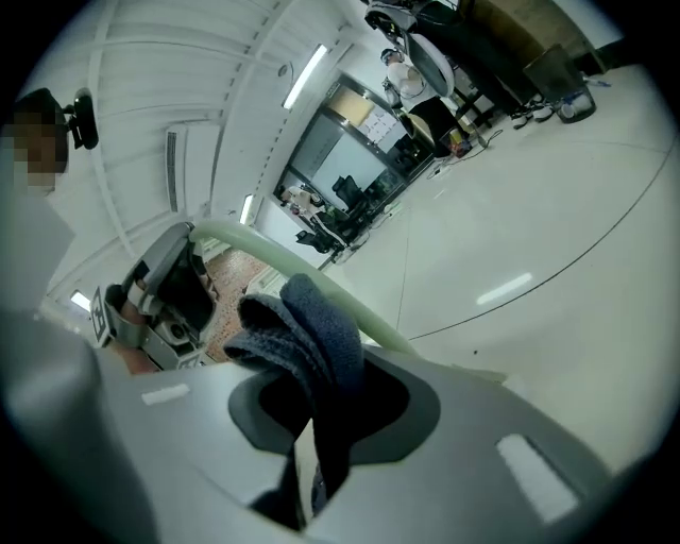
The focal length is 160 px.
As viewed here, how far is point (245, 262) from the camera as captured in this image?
14.085 feet

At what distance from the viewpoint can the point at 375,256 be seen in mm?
1122

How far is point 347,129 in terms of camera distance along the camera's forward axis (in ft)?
8.933

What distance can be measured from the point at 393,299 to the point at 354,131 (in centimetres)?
360.1

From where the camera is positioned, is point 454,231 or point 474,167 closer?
point 454,231

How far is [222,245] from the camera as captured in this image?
405.5 centimetres

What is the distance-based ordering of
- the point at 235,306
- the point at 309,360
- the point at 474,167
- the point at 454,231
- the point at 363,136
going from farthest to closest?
the point at 235,306 → the point at 363,136 → the point at 474,167 → the point at 454,231 → the point at 309,360

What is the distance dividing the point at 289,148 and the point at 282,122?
0.699 meters

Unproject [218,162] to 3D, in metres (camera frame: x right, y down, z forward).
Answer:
(-2.206, -1.879, 2.180)

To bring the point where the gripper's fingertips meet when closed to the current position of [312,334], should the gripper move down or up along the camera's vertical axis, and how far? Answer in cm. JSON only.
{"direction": "up", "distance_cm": 2.2}

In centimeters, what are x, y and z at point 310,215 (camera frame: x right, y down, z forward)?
(-40.4, -69.0, 210.2)

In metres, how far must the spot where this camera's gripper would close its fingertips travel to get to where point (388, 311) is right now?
0.427

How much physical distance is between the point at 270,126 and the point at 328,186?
184.5 centimetres

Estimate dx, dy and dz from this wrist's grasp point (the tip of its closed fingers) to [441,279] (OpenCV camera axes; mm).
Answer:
(280, -15, 287)

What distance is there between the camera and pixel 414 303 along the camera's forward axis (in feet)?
1.361

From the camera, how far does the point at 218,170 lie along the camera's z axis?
2330mm

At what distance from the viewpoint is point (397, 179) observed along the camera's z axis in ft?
9.779

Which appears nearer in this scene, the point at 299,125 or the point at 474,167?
the point at 474,167

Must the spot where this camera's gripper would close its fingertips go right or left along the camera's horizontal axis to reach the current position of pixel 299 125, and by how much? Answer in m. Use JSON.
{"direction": "left", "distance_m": 0.916}

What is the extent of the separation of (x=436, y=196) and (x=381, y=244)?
0.529m

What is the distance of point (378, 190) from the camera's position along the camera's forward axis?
129.31 inches

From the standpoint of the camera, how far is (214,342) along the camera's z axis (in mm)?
2828

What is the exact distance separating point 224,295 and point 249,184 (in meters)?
2.862

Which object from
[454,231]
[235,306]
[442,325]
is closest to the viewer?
[442,325]

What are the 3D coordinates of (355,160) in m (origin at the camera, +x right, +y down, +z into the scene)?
(0.315, -2.252, 3.079)

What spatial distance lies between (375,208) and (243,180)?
3.126 meters

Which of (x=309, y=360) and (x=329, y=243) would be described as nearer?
(x=309, y=360)
